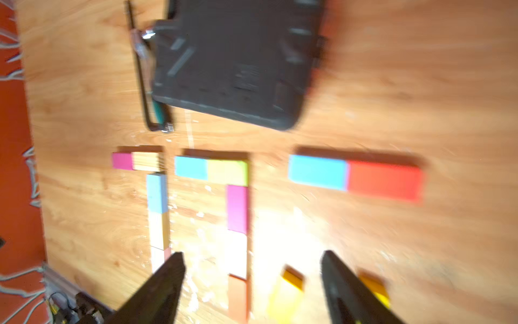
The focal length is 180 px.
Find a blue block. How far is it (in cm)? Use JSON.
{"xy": [322, 172], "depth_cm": 19.6}
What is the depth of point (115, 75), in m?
0.34
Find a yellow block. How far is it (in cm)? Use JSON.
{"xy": [227, 172], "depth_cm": 24.4}
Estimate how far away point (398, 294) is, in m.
0.19
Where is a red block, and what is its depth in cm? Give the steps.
Position in the image: (391, 181)
Edges: (382, 197), (385, 164)
Span in pixels = sqrt((385 - 382)^2 + (197 - 164)^2) = 33 px
Real span ≈ 3.0 cm
Depth = focal length * real span / span in pixels = 180 * 3.0 / 33 = 16.4 cm
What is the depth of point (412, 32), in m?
0.17
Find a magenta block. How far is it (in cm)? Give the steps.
Position in the image: (236, 192)
Edges: (237, 185), (237, 231)
Span in pixels = 231 - 185 = 46 px
Real span ≈ 5.9 cm
Depth = focal length * real span / span in pixels = 180 * 5.9 / 46 = 23.1 cm
